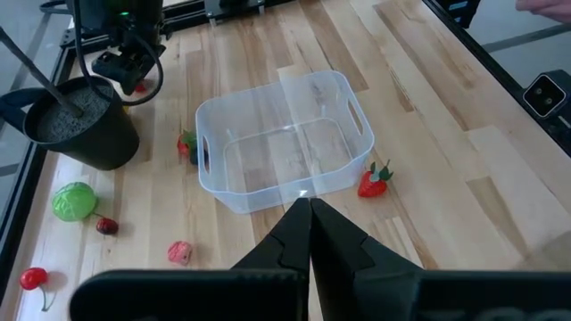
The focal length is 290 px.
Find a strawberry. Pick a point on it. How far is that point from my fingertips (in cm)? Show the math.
Where the fingertips would meet: at (314, 213), depth: about 11.0 cm
Strawberry: at (373, 181), depth: about 34.8 cm
Forward = object depth - fingertip depth = 34.8 - 11.0 = 23.8 cm
Right of the fingertips: about 9.3 cm
Down from the fingertips: about 0.3 cm
Straight-line distance = sqrt(forward^2 + right^2 + down^2) = sqrt(23.8^2 + 9.3^2 + 0.3^2) = 25.6 cm
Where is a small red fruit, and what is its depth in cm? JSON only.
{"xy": [108, 226], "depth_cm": 36.3}
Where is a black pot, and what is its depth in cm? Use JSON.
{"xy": [103, 146], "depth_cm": 38.4}
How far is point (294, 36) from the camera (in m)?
0.55
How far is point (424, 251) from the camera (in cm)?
31.3
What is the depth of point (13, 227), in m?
0.39
